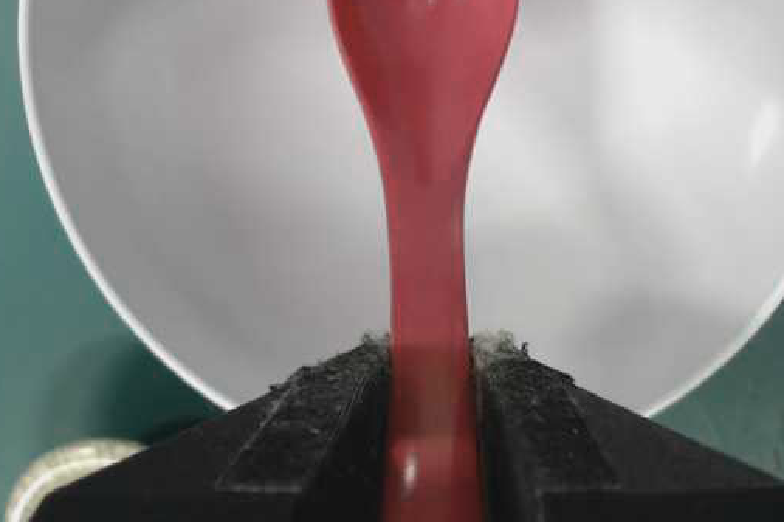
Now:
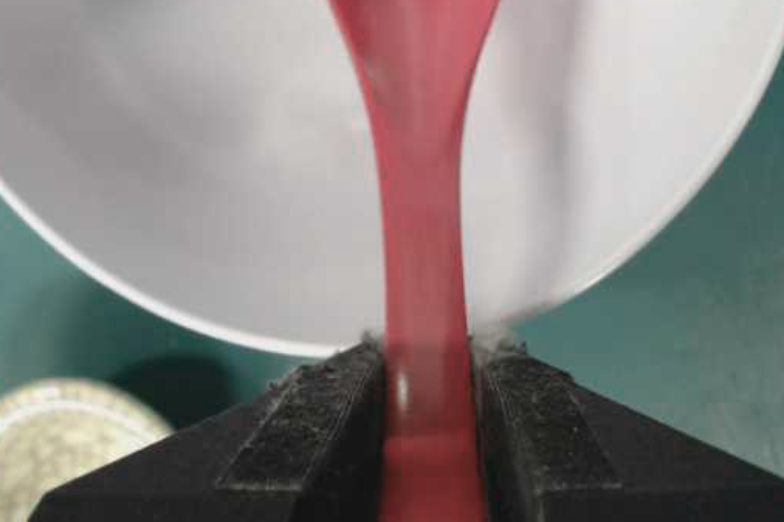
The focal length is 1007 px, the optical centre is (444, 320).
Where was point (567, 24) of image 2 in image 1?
[607, 171]
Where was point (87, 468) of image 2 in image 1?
hidden
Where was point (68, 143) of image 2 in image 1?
[148, 244]
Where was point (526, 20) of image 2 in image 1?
[569, 161]
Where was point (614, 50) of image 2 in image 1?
[648, 204]
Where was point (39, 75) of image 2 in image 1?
[126, 179]
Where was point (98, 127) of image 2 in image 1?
[174, 229]
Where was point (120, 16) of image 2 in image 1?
[200, 124]
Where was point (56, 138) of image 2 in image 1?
[137, 240]
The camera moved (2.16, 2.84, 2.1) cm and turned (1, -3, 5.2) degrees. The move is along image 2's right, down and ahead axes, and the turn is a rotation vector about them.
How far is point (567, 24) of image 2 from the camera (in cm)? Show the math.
In image 1: (607, 171)
Lens distortion: small
Corrected for the turn = (607, 171) rotated by (-1, 3, -5.2) degrees = (648, 171)
Disparity in y = 171 - 24 = 147 px
Pixels from centre = 171 - 320 = -149 px
Depth = (focal length * move down - pixels from centre * move ahead) / disparity = (1007 * 2.84 - (-149) * 2.1) / 147 = (2859.88 - (-312.9)) / 147 = 3172.78 / 147 = 21.6 cm
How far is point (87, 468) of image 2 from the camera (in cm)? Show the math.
In image 1: hidden, so can't triangulate
Depth ~ 26.4 cm
